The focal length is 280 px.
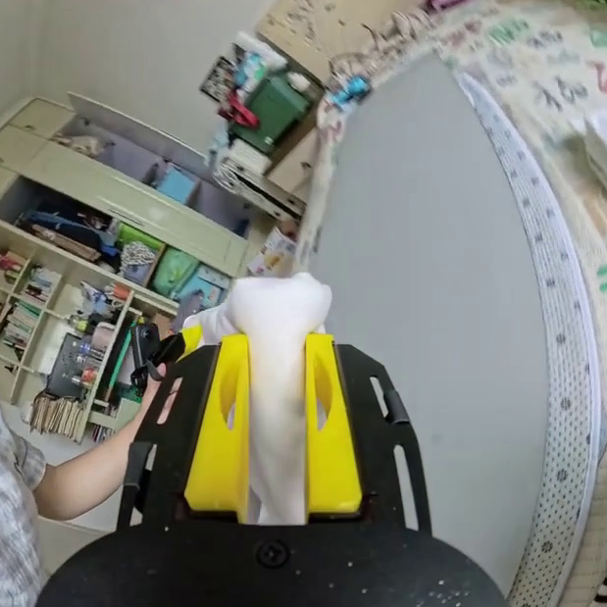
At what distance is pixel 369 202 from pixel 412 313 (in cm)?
27.6

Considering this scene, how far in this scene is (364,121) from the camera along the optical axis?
0.721 metres

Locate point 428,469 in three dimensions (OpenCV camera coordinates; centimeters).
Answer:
(12.2, 15.1, 21.9)

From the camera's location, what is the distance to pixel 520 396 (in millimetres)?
186

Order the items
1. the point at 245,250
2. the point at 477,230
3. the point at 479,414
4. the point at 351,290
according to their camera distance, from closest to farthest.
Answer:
the point at 479,414 → the point at 477,230 → the point at 351,290 → the point at 245,250

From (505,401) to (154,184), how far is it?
231.1cm

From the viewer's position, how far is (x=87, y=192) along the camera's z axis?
143.3 cm

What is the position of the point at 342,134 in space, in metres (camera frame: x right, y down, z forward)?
(0.132, -0.540, 0.810)

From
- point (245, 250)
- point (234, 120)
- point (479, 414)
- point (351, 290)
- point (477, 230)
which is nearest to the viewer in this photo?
point (479, 414)

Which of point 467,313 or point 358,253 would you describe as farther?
point 358,253

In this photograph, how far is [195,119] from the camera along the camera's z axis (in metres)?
1.539

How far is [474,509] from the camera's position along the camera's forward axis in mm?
164

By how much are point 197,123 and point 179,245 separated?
2.782 feet

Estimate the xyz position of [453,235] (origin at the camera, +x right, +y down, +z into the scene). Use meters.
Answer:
(0.189, -0.089, 0.323)

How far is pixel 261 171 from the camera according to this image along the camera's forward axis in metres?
1.456

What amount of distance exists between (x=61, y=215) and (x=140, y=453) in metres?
2.163

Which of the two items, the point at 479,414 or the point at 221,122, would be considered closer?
the point at 479,414

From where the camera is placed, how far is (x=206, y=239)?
193.0 centimetres

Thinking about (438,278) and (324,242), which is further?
(324,242)

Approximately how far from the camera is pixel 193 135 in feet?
5.370

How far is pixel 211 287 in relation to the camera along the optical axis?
1.972 meters

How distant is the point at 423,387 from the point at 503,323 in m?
0.105

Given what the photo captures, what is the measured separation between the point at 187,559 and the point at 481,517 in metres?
0.240
